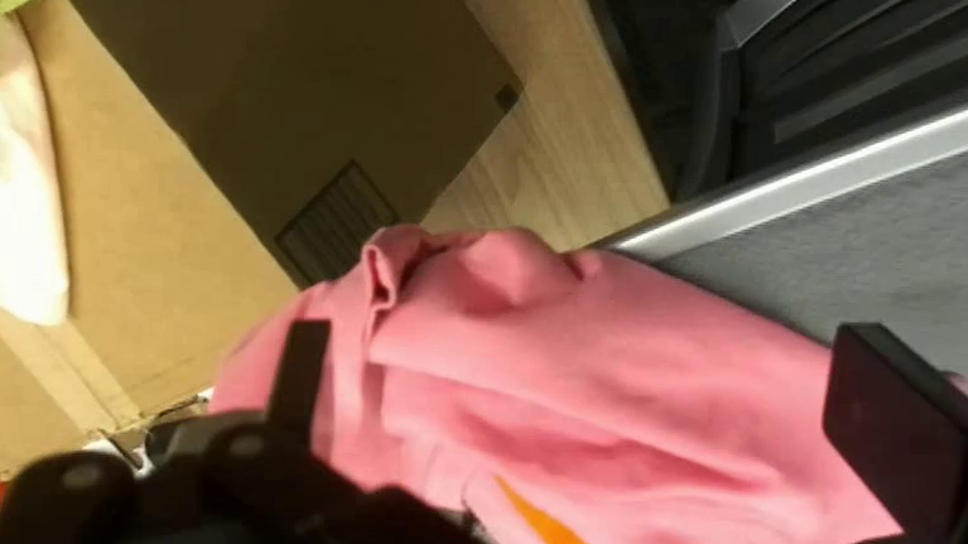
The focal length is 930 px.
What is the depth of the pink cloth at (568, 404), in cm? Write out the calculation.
Real span ≈ 14.9 cm
Opposite edges: (314, 286), (860, 540)
Apparent span = √((860 - 314)² + (540 - 286)²) = 602 px
Depth = focal length × real span / apparent span = 930 × 14.9 / 602 = 23.0 cm
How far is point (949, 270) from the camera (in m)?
0.191
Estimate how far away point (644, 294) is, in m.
0.210
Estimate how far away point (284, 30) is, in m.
0.457
